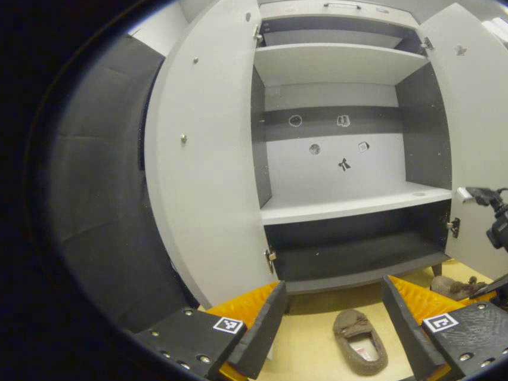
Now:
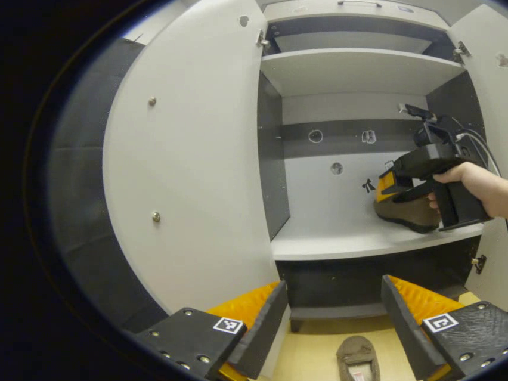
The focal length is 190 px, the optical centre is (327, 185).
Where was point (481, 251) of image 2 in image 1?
[454, 215]
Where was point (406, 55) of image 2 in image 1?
[380, 49]
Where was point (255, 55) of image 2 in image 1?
[252, 47]
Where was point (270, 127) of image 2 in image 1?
[256, 113]
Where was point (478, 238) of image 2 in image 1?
[449, 201]
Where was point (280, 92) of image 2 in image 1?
[264, 82]
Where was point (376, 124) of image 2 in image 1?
[350, 110]
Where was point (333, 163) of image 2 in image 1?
[311, 144]
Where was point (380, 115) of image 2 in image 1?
[353, 103]
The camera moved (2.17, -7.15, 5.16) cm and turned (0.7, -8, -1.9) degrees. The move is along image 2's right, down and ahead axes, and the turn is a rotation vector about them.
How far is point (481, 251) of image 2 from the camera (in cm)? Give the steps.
Match in image 1: (454, 215)
Lens distortion: too large to triangulate
Depth ≈ 31.9 cm
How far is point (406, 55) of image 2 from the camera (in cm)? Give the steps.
Match in image 1: (380, 49)
Lens distortion: too large to triangulate
Depth ≈ 31.4 cm
